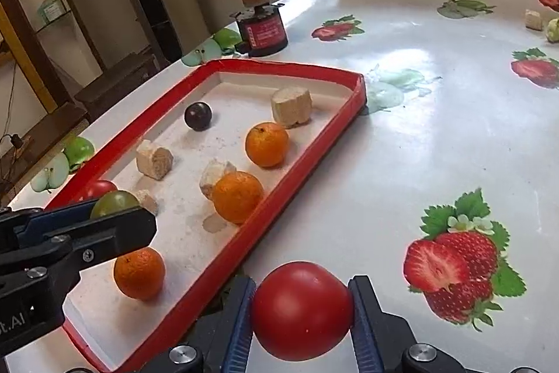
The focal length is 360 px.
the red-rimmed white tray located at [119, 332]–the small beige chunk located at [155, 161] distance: 153 mm
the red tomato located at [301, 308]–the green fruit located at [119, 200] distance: 103 mm
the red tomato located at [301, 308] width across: 32 mm
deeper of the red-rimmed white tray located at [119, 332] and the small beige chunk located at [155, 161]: The small beige chunk
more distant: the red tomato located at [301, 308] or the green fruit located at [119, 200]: The green fruit
